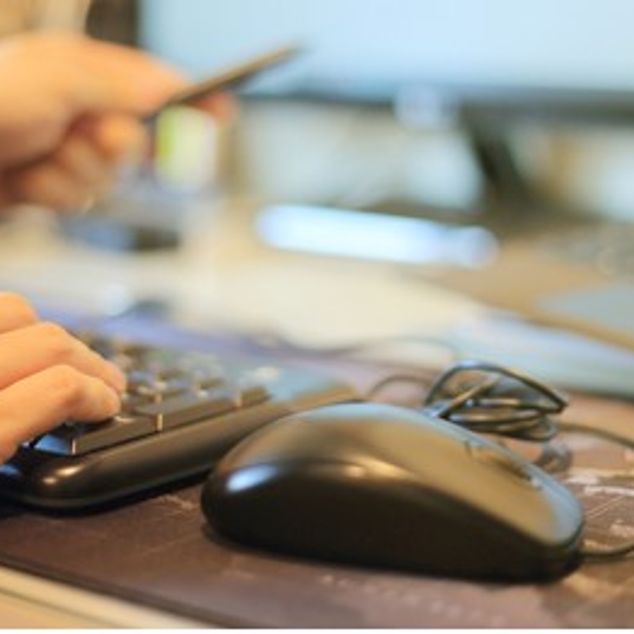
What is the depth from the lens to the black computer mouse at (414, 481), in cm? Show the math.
Edge pixels: (202, 485), (582, 538)
True size parallel to the image plane ≈ 12.4 cm
Size in the image = sqrt((582 - 202)^2 + (538 - 485)^2) = 384 px
Focal length ≈ 1280 px
Distance = focal length * true size / size in the image = 1280 * 12.4 / 384 = 41.3 cm
